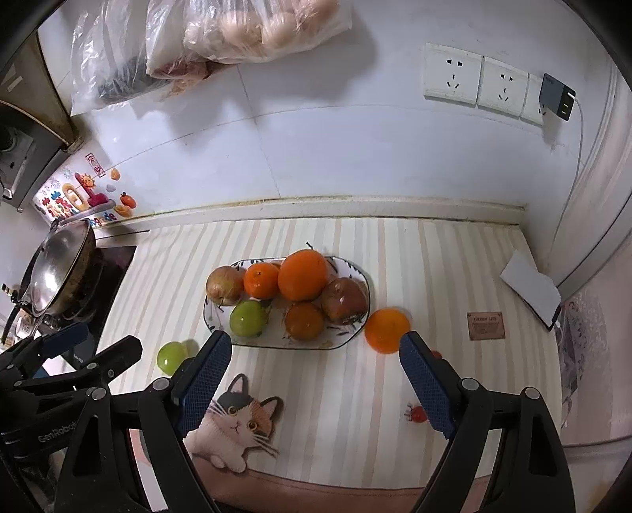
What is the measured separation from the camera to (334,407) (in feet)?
1.009

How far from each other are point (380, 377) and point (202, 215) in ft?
1.697

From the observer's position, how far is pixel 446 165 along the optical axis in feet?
1.207

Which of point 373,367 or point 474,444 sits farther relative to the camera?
point 373,367

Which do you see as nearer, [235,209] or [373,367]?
[373,367]

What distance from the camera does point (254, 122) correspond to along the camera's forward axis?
13.66 inches

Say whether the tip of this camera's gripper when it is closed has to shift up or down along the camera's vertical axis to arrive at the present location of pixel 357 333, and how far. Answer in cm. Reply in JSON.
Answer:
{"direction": "down", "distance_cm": 5.7}

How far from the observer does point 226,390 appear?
34.0 cm

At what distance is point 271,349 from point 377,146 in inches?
14.80

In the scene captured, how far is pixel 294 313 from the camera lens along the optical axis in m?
0.338

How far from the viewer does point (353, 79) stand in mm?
270

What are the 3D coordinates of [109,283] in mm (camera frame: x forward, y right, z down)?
(514, -585, 42)

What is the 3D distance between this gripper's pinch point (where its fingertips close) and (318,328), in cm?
20.7

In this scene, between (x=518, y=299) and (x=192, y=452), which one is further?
(x=518, y=299)

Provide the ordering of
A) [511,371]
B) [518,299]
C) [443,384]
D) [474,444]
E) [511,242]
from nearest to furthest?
[474,444], [443,384], [511,371], [518,299], [511,242]

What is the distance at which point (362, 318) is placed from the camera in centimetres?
35.2

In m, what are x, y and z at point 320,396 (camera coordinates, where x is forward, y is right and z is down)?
(0.320, 0.009, 0.185)

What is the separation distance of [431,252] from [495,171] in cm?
21.5

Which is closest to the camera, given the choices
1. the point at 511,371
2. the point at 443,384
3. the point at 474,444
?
the point at 474,444

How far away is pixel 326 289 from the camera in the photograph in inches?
13.70

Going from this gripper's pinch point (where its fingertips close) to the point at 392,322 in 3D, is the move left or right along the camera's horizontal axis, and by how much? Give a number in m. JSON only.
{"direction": "right", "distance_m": 0.104}

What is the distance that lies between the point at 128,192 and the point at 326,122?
1.774 ft

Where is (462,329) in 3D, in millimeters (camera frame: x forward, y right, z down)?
(335, 238, 99)

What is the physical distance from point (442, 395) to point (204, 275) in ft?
1.617

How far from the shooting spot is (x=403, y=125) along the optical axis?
1.060 ft

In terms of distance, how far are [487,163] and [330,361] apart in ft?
1.460

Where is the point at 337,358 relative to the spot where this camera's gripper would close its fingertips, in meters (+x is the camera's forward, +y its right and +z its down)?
(0.219, 0.034, 0.098)
